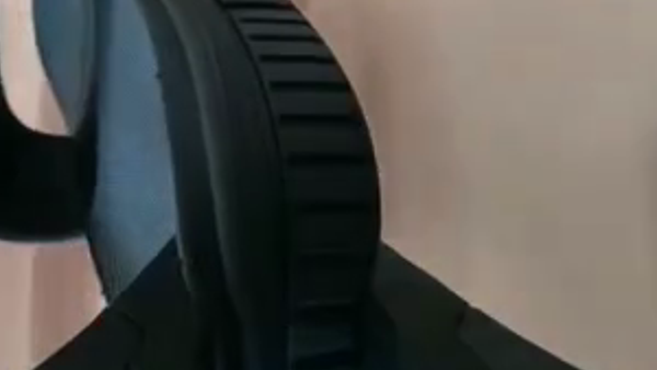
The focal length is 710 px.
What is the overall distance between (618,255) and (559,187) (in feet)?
0.09

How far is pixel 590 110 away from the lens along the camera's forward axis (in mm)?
252

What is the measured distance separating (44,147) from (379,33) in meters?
0.15

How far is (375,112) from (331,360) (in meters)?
0.21

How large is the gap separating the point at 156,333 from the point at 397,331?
2.4 centimetres

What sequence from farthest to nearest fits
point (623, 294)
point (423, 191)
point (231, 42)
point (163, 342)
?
point (423, 191)
point (623, 294)
point (231, 42)
point (163, 342)

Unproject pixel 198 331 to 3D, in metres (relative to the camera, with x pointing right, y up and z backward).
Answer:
(-0.013, -0.014, -0.069)

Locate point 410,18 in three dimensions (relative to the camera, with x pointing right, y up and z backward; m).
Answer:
(0.031, 0.066, -0.283)

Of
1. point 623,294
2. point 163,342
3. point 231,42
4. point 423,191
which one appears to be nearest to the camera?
point 163,342

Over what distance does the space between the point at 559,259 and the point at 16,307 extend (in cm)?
25.1

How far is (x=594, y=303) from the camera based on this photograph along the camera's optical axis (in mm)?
243

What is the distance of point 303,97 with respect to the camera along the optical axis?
8.6 cm

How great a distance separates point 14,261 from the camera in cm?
34.7

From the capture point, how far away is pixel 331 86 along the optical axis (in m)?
0.09

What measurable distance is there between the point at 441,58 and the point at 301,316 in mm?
209

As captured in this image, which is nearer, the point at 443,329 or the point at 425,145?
the point at 443,329

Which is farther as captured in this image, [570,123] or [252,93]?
[570,123]

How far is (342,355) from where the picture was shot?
0.08 meters

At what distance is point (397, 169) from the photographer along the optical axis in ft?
0.90

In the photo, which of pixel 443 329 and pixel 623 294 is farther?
pixel 623 294

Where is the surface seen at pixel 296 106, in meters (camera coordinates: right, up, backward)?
(-0.004, 0.010, -0.085)

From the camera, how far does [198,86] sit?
0.08 m

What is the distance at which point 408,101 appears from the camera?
278 millimetres
